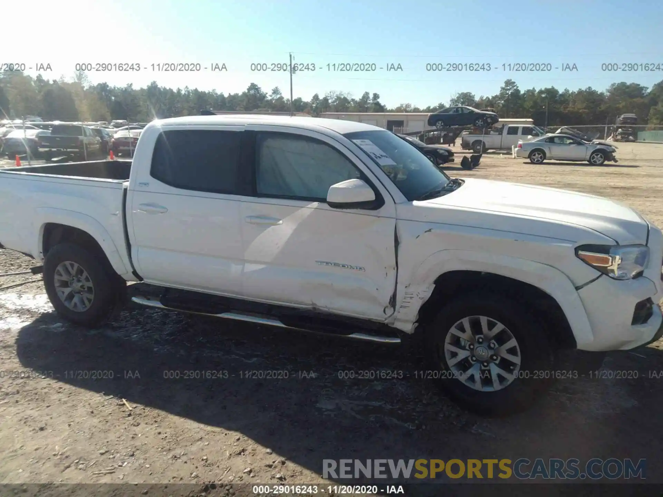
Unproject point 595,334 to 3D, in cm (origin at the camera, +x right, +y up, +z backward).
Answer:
(164, -53, -317)

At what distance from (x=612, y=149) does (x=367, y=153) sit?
959 inches

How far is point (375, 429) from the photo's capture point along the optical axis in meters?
3.42

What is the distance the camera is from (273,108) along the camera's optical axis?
59.7 m

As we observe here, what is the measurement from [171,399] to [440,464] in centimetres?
201

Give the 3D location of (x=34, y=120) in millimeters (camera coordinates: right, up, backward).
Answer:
(-25482, 11014, -43875)

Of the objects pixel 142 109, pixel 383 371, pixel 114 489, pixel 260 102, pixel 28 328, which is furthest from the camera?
pixel 260 102

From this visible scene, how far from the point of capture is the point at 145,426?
3.50 m

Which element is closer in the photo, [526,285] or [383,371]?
[526,285]

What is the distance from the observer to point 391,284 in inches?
144

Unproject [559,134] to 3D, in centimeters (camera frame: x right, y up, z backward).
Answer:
(1139, 571, -2548)

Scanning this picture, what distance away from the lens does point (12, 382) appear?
4.12 m

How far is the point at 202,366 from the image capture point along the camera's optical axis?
14.2ft

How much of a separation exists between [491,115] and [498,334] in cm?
3229

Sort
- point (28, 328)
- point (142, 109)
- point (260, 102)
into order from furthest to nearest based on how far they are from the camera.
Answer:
point (260, 102)
point (142, 109)
point (28, 328)

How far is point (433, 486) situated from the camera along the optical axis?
294 cm

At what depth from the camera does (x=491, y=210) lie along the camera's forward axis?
136 inches

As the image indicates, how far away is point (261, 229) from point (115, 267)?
65.5 inches

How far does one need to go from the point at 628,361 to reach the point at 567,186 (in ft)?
41.4

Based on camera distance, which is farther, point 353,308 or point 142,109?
point 142,109

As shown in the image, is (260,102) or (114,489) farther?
(260,102)

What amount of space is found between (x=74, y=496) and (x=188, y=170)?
2.61 metres

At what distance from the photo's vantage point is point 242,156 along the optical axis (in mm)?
4223
